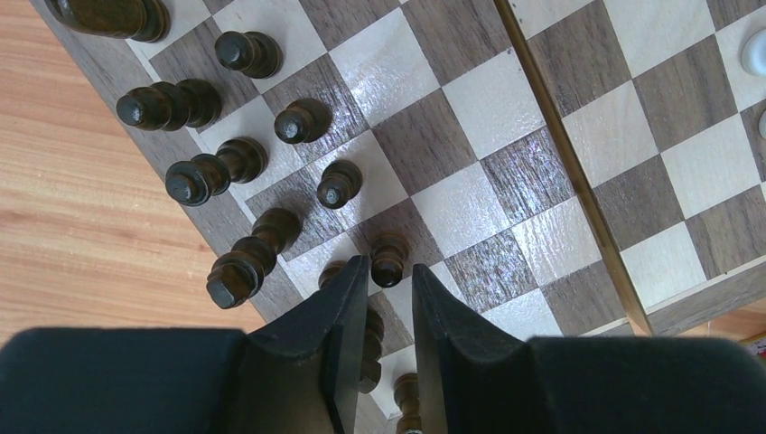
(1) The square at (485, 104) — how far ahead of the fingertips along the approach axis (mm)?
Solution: Close to 43 millimeters.
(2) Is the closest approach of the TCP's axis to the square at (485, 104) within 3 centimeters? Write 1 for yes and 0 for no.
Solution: 0
